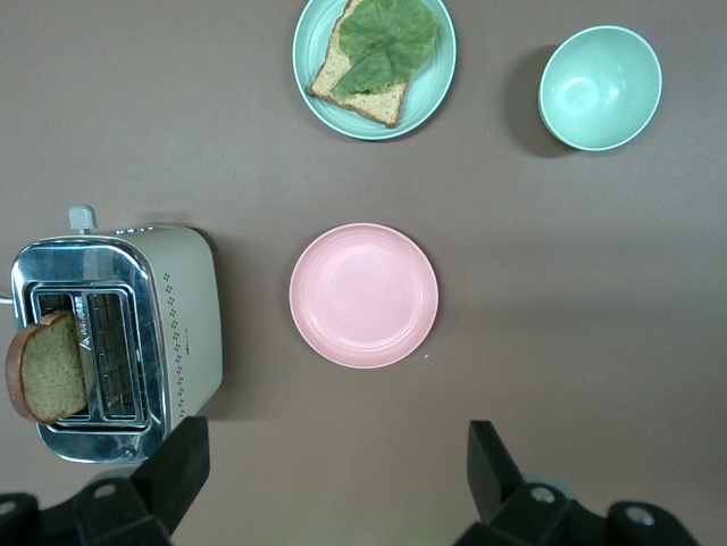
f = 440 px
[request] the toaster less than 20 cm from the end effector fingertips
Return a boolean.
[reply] false
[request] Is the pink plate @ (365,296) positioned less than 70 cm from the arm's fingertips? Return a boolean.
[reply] true
